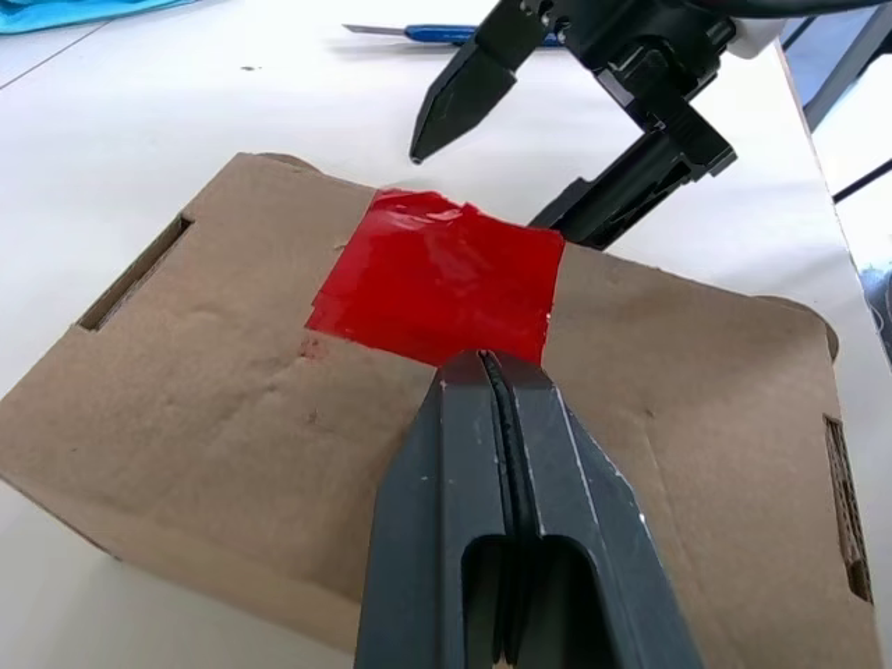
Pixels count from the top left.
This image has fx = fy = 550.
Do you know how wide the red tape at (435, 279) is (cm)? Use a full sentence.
The estimated width of the red tape at (435, 279) is 4.8 cm.

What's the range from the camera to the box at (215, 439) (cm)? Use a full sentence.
The box at (215, 439) appears at a camera distance of 9.4 cm.

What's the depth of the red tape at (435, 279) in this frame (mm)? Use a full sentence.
The distance between the lens and the red tape at (435, 279) is 123 mm.

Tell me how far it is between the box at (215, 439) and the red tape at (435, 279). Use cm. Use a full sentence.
A straight line from the box at (215, 439) to the red tape at (435, 279) would be 5.6 cm long.

